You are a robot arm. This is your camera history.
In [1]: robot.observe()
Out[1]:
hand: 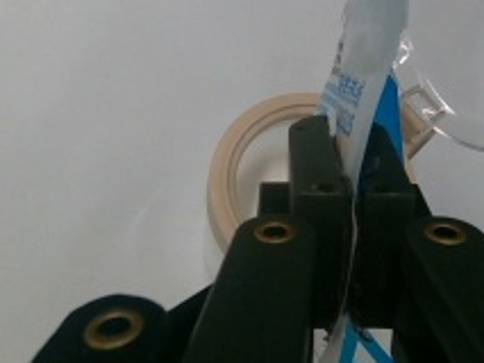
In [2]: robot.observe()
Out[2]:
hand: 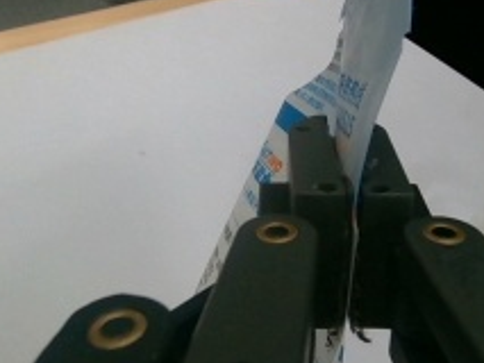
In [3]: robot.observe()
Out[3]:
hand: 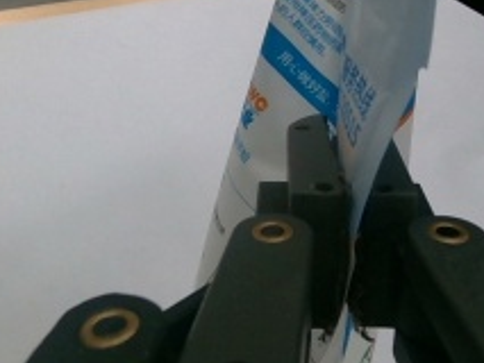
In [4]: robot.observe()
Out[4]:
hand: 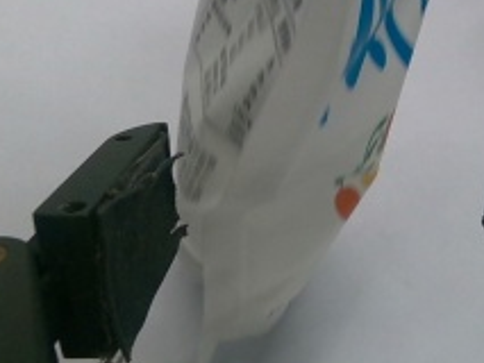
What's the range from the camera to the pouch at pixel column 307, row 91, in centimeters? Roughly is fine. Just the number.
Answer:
10
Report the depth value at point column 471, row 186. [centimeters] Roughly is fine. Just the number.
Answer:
22
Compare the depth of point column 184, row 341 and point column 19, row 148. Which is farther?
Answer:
point column 19, row 148
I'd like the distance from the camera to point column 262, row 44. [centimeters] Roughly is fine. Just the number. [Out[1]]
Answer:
32
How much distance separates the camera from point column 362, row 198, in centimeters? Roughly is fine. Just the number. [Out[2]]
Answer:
9
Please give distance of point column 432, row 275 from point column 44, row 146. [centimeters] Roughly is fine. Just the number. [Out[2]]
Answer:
29
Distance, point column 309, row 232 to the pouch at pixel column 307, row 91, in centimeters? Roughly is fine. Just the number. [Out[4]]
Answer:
4
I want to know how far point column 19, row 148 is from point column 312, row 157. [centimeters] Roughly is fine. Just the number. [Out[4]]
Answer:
13
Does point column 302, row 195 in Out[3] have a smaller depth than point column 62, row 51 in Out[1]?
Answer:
Yes.
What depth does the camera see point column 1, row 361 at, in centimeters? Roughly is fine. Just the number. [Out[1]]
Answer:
24
